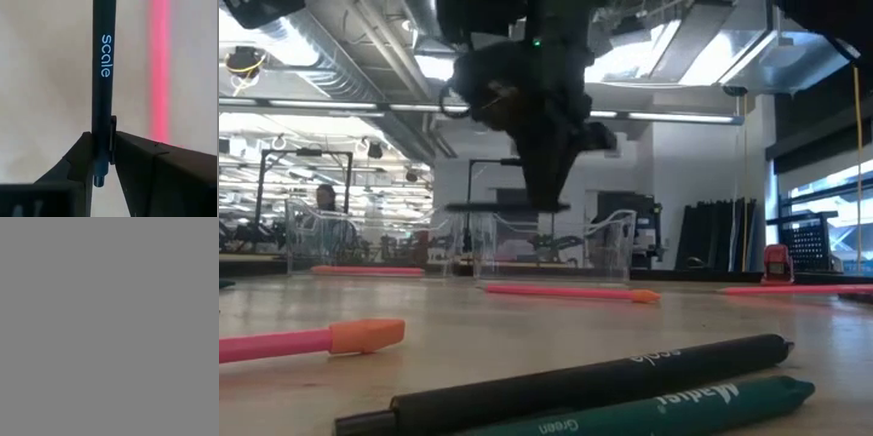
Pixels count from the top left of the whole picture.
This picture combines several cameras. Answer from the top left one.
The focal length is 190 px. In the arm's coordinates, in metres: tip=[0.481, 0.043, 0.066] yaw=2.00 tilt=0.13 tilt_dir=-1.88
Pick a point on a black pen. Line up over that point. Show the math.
Black pen: pixel (103, 72)
Where the gripper would land: (104, 139)
Error right in the image ≈ -0.001 m
Error up in the image ≈ 0.038 m
Image right, in the arm's axes = (cos(yaw), sin(yaw)) = (cos(2.00), sin(2.00)) = (-0.416, 0.909)
Image up, in the arm's axes = (-sin(yaw), cos(yaw)) = (-0.909, -0.416)
Move = error right × image right + error up × image up = -0.001 × (-0.416, 0.909) + 0.038 × (-0.909, -0.416) = (-0.034, -0.017) m
New position = tip + move = (0.481, 0.043) + (-0.034, -0.017) = (0.447, 0.026) m
Length of the move = √((-0.034)² + (-0.017)²) = 0.038 m
Lined up before the move (within 0.02 m)? 0.038 ≥ 0.02, so no
